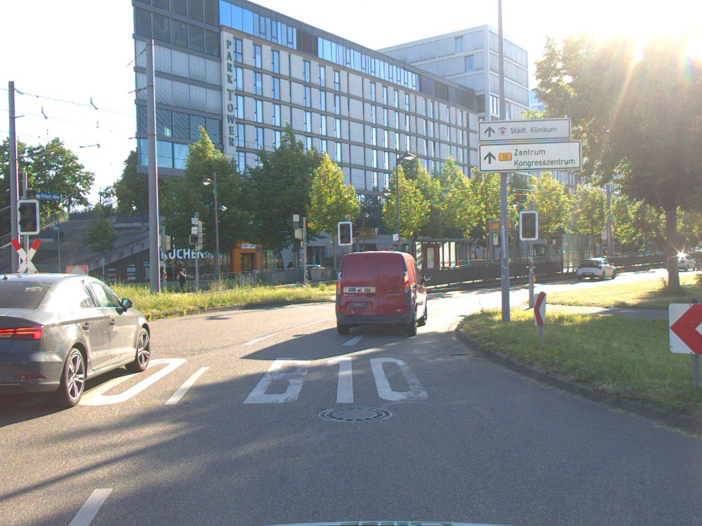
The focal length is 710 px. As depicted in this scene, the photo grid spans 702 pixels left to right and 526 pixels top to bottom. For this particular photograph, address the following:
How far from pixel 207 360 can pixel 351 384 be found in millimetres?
3326

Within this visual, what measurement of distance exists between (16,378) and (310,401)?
3080 millimetres

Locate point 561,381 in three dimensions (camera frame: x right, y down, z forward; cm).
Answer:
(266, 142, 889)

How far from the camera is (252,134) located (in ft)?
255

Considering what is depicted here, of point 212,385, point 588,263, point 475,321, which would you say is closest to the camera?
point 212,385

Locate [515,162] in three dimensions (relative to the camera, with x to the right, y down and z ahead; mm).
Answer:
(4028, -2346, 17316)

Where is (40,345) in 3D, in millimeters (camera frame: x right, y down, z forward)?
(-3042, 768, 6986)

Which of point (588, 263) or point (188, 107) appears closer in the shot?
point (588, 263)

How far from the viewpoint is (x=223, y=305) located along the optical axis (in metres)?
22.7

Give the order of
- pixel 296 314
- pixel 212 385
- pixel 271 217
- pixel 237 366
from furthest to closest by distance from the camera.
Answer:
pixel 271 217
pixel 296 314
pixel 237 366
pixel 212 385

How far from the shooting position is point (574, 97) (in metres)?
24.4

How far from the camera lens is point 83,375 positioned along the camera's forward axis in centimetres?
799

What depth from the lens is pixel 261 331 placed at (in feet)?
53.8

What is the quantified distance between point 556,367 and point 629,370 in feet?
3.58

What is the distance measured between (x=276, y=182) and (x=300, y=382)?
52.6 metres

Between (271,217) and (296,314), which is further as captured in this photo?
(271,217)

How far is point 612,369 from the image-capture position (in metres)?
8.61

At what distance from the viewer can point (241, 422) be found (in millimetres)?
7139

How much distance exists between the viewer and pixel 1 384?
6546 mm

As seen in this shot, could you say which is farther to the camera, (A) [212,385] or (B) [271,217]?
(B) [271,217]

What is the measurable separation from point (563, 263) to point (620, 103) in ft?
95.2

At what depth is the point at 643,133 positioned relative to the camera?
24.8 meters

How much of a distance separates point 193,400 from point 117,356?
1470mm
